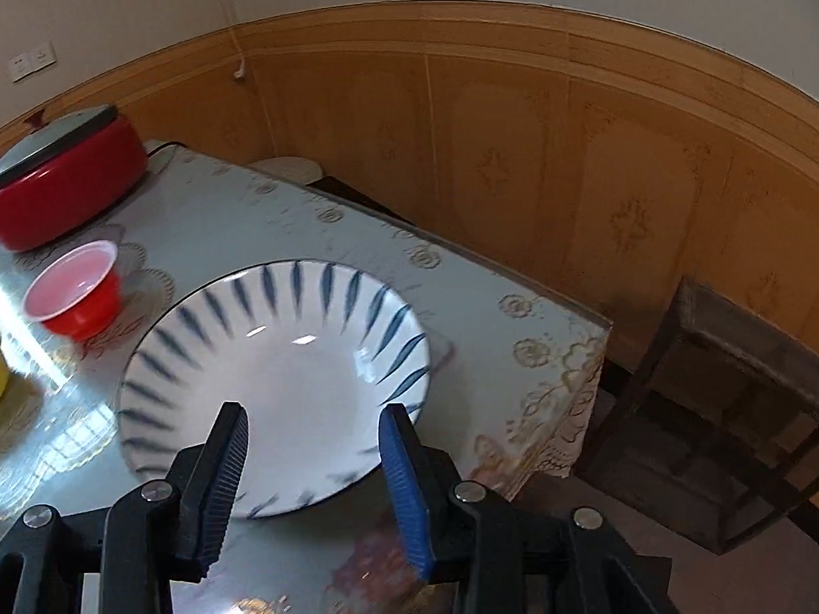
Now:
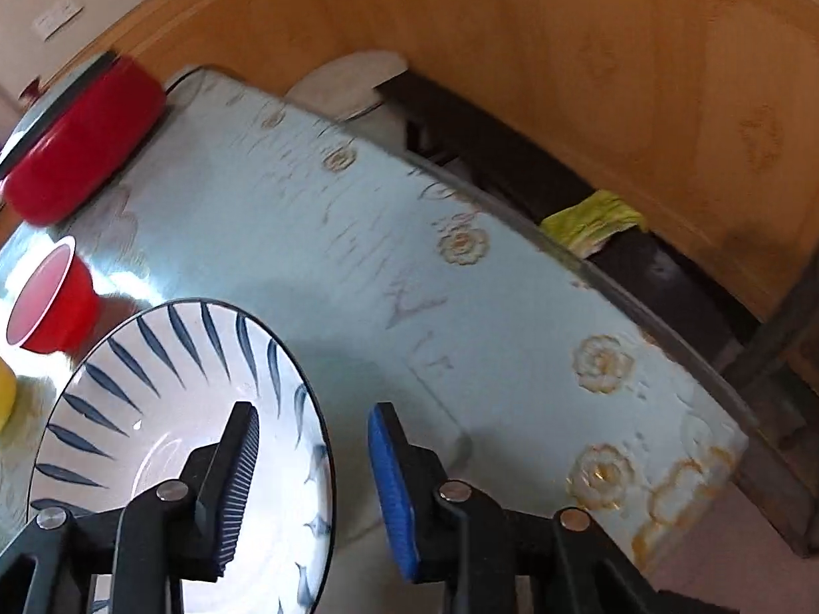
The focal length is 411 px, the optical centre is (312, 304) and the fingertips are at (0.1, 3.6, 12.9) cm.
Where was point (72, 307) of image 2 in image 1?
[102, 295]
